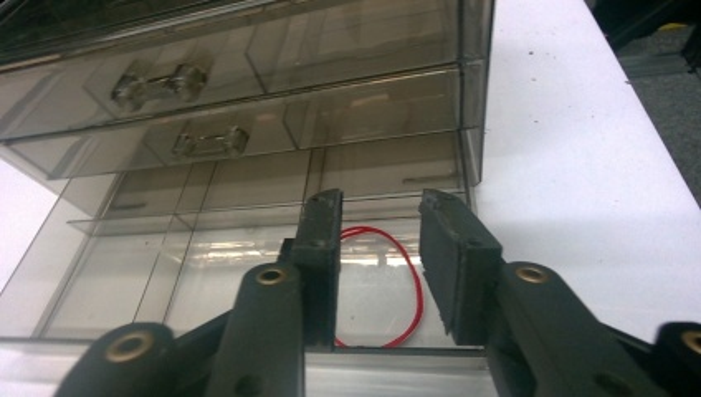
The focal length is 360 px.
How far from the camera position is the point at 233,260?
18.2 centimetres

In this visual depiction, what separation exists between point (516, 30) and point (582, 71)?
0.184 feet

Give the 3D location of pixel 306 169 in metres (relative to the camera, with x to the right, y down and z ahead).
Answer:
(-0.024, -0.017, 0.205)

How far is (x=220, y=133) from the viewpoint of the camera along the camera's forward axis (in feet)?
0.508

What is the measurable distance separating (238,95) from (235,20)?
3.0 cm

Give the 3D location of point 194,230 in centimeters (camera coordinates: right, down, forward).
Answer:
(-8.6, 1.8, 20.0)

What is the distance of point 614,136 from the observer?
6.71 inches

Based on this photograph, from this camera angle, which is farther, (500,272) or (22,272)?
(22,272)

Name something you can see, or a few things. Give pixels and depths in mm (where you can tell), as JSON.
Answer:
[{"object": "open drawer", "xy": [164, 273], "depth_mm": 188}, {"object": "red rubber band", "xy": [409, 280]}]

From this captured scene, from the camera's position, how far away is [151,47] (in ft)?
0.407

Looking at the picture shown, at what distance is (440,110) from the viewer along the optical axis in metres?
0.138

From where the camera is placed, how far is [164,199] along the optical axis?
22.0 cm

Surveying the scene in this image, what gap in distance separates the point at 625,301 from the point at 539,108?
0.106 meters

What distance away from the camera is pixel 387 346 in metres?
0.141

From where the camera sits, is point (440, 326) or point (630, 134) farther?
point (630, 134)

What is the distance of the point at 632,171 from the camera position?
0.158m

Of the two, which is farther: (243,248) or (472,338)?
(243,248)

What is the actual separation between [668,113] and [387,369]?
2.753ft
